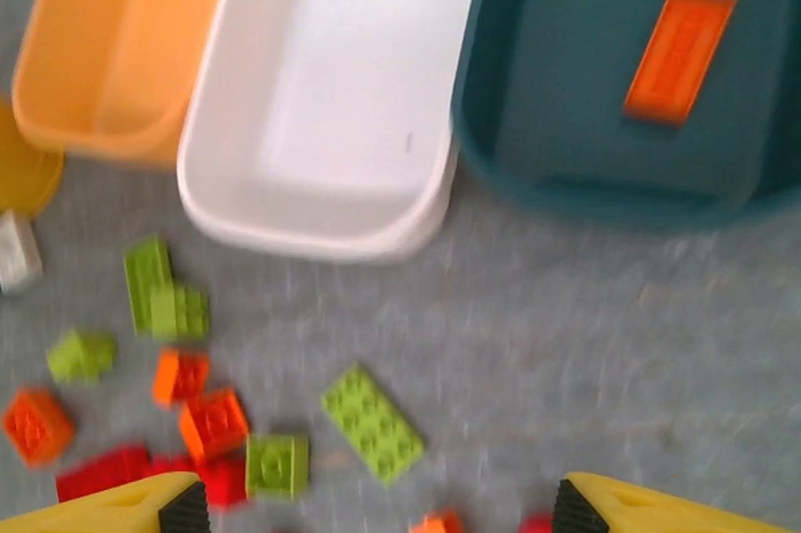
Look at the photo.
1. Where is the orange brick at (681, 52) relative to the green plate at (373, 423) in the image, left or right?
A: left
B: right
B
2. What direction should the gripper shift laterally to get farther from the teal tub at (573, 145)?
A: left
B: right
A
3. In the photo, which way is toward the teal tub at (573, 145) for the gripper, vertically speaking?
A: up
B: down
A
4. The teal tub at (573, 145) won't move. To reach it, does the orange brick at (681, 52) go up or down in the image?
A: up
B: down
B
